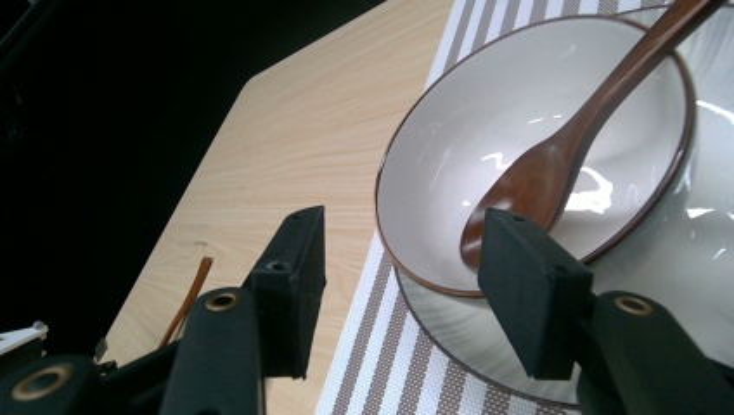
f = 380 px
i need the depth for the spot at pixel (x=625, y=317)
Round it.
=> Approx. 6 centimetres.
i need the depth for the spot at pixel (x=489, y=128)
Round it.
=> Approx. 18 centimetres.
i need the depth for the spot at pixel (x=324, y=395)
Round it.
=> Approx. 23 centimetres.
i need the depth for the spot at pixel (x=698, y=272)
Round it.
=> Approx. 14 centimetres.
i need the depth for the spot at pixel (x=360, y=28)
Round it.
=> Approx. 47 centimetres.
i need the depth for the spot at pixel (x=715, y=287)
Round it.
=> Approx. 13 centimetres.
